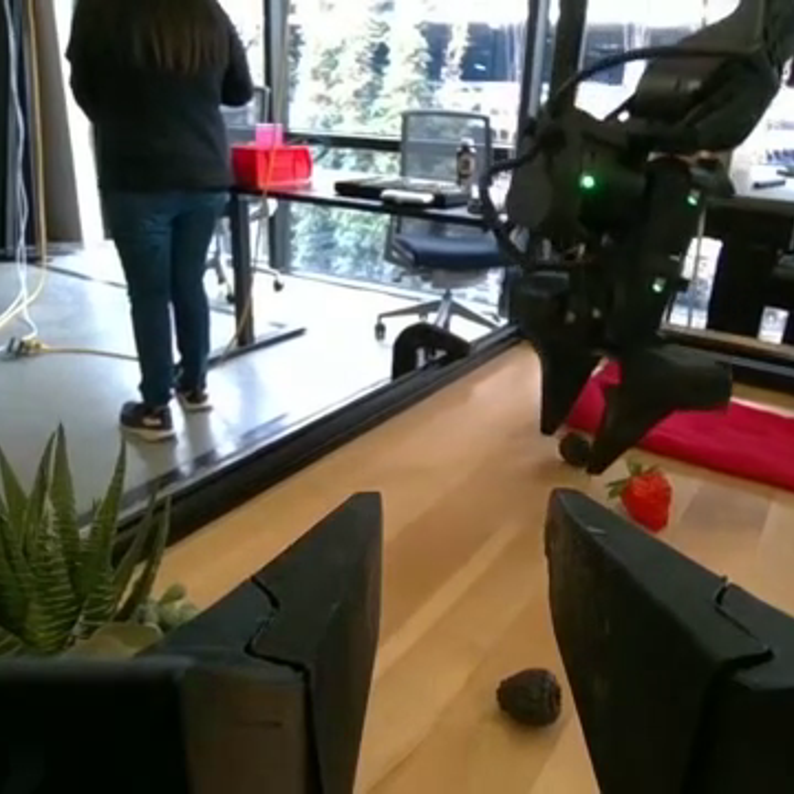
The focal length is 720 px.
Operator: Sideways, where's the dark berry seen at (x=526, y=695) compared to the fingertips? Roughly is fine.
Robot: Right: 4 centimetres.
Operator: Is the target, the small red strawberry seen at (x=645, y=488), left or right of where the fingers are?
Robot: Right.
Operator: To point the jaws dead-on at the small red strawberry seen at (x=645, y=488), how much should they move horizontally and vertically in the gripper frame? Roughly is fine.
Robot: Right: 15 centimetres / down: 16 centimetres.
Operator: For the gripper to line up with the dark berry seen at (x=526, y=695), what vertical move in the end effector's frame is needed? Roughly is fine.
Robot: Down: 17 centimetres.
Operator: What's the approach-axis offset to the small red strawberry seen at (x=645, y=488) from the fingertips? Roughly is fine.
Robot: 32 centimetres.
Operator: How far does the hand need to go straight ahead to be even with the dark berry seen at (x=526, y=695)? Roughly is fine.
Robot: 16 centimetres.
